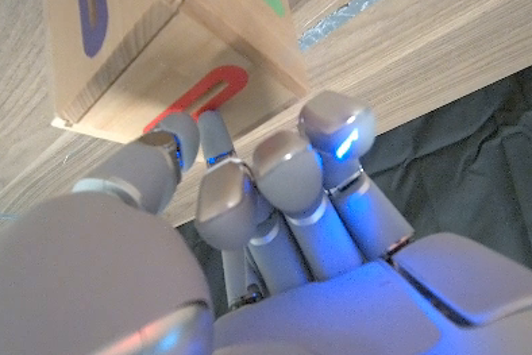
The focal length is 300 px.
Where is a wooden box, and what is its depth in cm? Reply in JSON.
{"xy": [172, 37], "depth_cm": 10.7}
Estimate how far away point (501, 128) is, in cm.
42.3
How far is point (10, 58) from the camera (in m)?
0.182
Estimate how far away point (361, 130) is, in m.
0.085
